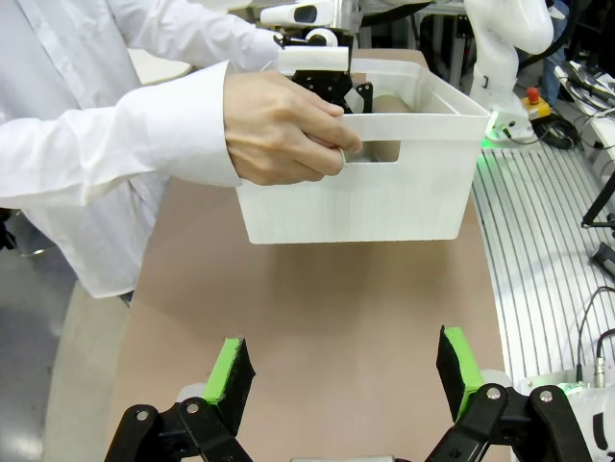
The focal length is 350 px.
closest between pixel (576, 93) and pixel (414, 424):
pixel (414, 424)
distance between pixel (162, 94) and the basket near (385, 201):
23.5 centimeters
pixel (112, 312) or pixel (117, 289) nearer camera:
pixel (117, 289)
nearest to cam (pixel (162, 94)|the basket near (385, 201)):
pixel (162, 94)
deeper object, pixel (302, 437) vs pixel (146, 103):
pixel (302, 437)
